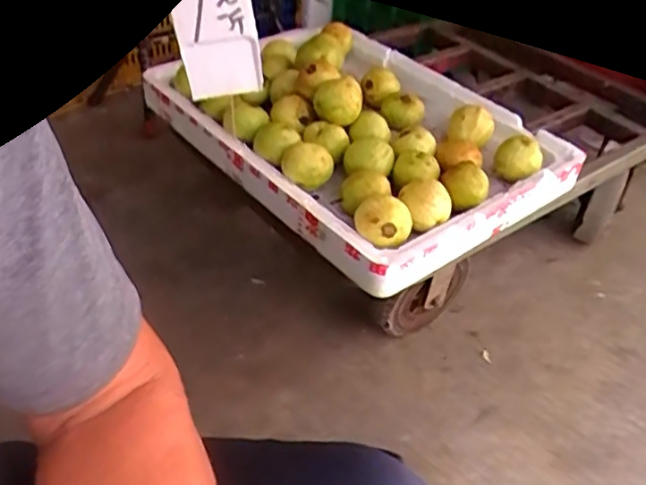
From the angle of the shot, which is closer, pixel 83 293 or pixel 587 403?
pixel 83 293

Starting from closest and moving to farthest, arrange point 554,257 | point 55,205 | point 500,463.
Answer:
point 55,205
point 500,463
point 554,257

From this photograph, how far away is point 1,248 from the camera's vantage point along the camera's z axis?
0.945 feet

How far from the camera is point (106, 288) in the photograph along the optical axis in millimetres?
343

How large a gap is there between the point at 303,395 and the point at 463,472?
269mm

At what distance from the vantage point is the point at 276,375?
1.082 meters

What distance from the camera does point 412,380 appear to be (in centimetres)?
101.9

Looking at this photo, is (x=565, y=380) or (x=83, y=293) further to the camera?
(x=565, y=380)

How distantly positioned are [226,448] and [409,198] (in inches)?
18.91

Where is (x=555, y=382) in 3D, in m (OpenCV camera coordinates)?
(0.395, 0.238, 1.080)

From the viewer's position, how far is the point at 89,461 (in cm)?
34.9

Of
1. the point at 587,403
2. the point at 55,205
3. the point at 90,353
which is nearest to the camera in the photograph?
the point at 55,205

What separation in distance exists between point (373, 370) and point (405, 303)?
0.426 ft

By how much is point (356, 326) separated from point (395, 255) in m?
0.433

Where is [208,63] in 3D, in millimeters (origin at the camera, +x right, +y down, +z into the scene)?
(-146, -226, 803)

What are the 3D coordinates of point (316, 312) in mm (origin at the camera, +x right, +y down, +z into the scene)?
(-13, 136, 1226)

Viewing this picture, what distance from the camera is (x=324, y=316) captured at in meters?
1.219

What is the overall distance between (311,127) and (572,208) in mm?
732

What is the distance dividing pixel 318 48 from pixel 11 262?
0.829 m

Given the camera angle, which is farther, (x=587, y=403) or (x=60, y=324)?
(x=587, y=403)

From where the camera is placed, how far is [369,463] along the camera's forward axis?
406 millimetres

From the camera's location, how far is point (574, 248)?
1.289 metres

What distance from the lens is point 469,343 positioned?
3.727 ft
